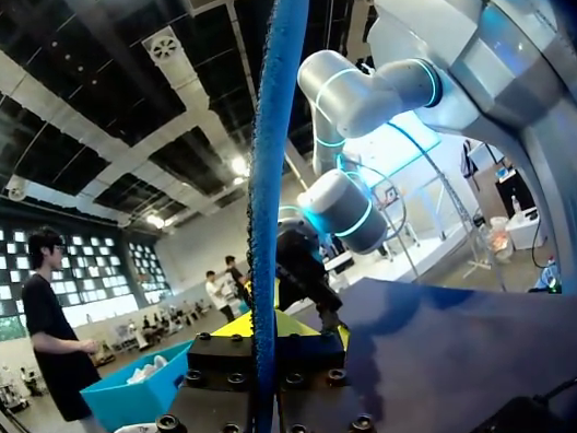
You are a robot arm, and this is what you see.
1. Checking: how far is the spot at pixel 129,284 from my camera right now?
21.9 feet
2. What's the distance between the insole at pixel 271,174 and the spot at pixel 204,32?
16.0 feet
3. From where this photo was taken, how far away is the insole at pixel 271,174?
0.2 feet
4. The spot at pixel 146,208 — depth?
22.7 feet
